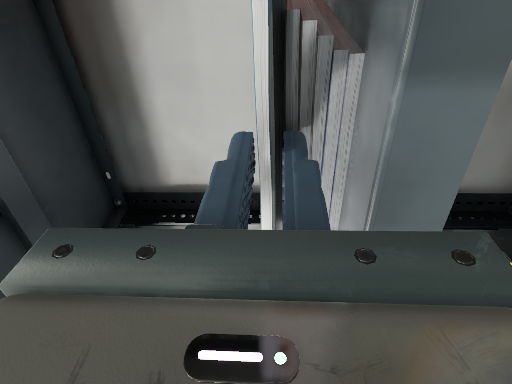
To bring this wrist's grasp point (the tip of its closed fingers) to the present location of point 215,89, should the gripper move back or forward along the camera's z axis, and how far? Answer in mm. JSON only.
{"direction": "forward", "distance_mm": 339}

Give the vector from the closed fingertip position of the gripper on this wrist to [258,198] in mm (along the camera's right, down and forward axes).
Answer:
(-2, 35, 447)

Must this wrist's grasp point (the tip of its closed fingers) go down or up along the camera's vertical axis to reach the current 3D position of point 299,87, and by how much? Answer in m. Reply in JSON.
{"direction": "up", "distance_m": 0.030}

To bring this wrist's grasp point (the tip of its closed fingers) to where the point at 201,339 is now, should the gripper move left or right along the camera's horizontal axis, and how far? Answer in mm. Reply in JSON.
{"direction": "left", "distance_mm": 16}

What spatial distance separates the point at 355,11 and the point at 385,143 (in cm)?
8.2

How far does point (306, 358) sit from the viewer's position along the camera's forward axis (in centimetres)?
5.2

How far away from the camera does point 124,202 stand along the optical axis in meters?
0.636

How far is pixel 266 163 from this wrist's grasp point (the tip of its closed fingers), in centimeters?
2.7

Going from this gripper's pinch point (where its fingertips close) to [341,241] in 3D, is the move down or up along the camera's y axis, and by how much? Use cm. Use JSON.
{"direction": "down", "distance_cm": 3.4}

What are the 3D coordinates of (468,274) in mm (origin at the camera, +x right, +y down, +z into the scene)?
(44, 17, 65)

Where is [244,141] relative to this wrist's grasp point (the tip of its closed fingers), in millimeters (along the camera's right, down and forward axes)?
(-12, -1, -14)

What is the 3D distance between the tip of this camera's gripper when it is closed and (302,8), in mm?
75

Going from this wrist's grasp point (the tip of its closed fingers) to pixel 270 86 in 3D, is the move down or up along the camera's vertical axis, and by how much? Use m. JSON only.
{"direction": "up", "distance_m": 0.021}

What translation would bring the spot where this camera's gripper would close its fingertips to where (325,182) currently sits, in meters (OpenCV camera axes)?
(0.032, 0.017, 0.015)

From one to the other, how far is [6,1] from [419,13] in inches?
19.82

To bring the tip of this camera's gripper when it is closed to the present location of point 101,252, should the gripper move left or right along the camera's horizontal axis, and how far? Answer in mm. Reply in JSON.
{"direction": "left", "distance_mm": 43}

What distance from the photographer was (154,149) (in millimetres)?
574

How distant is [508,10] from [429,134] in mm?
38

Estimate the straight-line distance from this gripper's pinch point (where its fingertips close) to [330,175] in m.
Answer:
0.039

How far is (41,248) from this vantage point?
0.077m
